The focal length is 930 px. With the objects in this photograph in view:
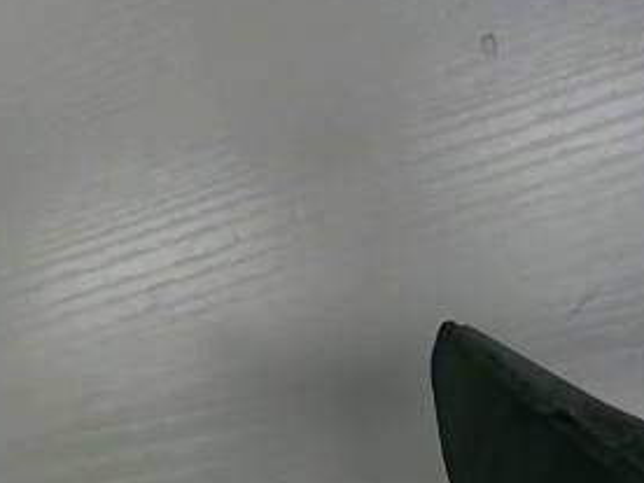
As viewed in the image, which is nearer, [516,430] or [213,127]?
[516,430]

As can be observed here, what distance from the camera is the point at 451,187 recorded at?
0.233 meters

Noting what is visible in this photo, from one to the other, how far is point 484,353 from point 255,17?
0.137 metres

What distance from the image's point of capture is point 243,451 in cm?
23.7

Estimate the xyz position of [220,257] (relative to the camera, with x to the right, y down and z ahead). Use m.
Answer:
(-0.027, 0.004, 0.239)

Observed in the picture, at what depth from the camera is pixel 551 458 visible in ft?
0.342

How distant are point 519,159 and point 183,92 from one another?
87 mm

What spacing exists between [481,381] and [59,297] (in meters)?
0.149

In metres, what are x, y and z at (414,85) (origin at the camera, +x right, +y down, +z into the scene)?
(0.022, -0.039, 0.235)

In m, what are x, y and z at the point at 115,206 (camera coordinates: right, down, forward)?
(-0.056, -0.009, 0.244)

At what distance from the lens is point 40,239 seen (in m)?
0.246

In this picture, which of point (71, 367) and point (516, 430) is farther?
point (71, 367)

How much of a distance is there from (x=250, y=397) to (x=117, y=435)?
0.124 ft

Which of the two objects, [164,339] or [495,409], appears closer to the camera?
[495,409]

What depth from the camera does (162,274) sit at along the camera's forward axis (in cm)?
24.1

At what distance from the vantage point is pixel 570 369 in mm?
228

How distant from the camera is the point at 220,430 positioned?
238 mm

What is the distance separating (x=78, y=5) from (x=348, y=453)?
0.139 meters

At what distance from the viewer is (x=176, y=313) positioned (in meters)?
0.241

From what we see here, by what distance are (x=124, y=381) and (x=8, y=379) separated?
34 mm

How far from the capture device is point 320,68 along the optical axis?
0.238m
